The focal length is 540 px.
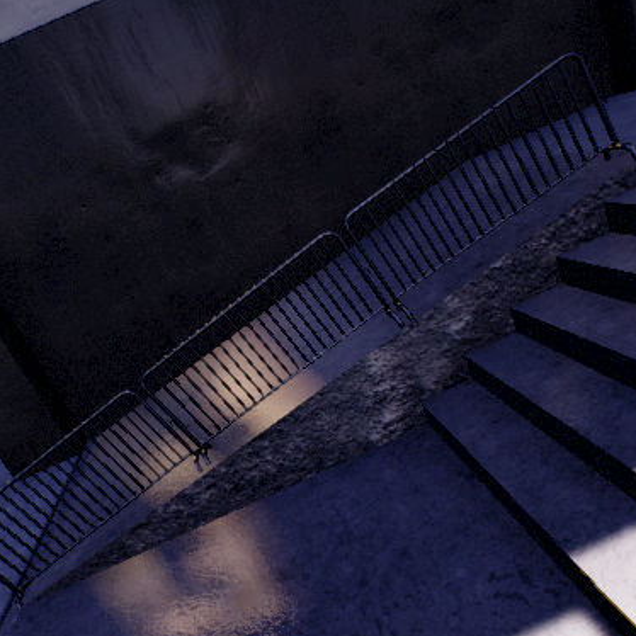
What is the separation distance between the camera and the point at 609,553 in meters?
2.72

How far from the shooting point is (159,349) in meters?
7.79

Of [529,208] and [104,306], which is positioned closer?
[529,208]

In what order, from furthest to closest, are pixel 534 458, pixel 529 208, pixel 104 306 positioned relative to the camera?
pixel 104 306, pixel 529 208, pixel 534 458

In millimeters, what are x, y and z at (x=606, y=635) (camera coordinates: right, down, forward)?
(1398, 1549, 2582)

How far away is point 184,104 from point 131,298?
2638 mm

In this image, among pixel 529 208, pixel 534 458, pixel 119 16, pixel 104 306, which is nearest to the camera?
pixel 534 458

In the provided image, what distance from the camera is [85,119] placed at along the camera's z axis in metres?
6.97

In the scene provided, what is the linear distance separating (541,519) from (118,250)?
623 cm

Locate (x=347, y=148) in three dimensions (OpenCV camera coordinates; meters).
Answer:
(0.39, -2.27, 7.67)

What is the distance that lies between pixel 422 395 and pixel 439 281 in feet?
3.43

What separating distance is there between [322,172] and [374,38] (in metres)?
1.78

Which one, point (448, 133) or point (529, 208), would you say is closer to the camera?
point (529, 208)

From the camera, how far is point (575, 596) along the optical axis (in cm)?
283

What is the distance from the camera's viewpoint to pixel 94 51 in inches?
269

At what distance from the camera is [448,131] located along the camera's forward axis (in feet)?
25.8

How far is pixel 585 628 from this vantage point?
2647 millimetres

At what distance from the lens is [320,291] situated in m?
7.06

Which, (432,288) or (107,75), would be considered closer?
(432,288)

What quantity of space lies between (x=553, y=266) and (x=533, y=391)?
1.38 meters

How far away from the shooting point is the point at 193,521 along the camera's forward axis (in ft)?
15.4

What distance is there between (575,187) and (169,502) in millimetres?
4481

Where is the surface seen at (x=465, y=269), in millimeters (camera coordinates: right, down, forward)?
(1283, -405, 4895)
